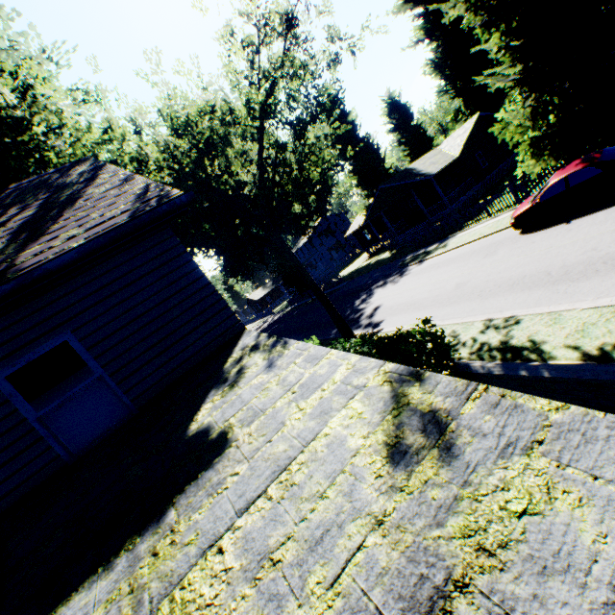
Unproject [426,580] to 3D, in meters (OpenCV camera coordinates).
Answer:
(0.45, 1.03, 1.16)

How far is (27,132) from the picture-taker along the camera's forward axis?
1046 centimetres

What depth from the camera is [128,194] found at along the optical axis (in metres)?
5.77

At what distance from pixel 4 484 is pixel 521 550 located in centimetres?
570

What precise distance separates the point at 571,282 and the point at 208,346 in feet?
32.4

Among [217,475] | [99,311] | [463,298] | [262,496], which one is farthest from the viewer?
[463,298]

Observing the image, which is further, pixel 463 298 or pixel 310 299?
pixel 310 299

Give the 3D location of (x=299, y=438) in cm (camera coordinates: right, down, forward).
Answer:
(-6, 95, 222)

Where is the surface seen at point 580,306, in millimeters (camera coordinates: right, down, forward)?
(6599, -35, 7422)

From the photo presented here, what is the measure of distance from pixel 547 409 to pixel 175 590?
216 centimetres

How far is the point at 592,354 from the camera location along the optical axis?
19.8ft

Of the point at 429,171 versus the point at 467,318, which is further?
the point at 429,171

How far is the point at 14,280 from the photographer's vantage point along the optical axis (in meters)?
3.98

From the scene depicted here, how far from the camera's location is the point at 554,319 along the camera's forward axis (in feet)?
24.9

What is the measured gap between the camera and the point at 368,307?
20.5m

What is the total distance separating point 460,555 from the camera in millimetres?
1165

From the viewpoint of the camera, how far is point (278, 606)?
4.42 feet

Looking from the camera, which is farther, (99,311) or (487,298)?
(487,298)

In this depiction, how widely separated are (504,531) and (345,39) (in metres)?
13.3

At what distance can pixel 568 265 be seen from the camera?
31.2 feet

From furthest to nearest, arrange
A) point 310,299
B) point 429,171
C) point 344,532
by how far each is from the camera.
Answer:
1. point 310,299
2. point 429,171
3. point 344,532

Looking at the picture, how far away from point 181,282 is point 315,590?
4.72m

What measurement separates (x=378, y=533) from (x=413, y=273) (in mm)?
20771
